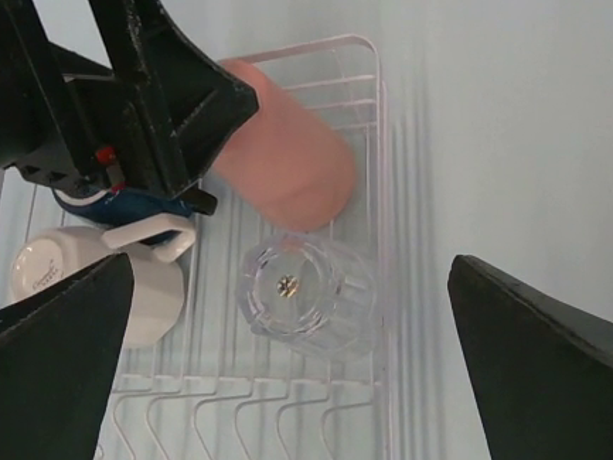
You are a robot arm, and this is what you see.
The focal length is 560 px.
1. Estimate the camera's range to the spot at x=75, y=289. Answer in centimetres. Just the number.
11.4
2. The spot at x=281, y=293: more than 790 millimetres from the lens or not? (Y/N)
N
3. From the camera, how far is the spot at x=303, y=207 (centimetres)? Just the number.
38.4
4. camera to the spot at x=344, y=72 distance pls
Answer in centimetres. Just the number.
46.6
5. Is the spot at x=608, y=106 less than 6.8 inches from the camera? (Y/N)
N
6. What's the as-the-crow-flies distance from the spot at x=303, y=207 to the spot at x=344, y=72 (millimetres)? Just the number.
147
